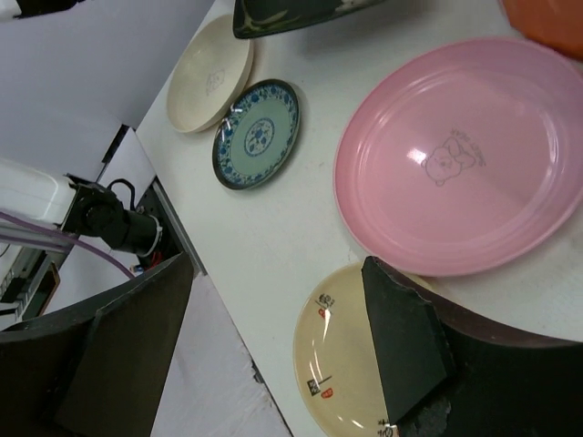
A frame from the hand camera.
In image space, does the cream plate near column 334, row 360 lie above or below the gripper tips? Below
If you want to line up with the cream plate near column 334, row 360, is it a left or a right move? Right
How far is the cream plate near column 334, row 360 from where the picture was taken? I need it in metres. Around 0.319 m
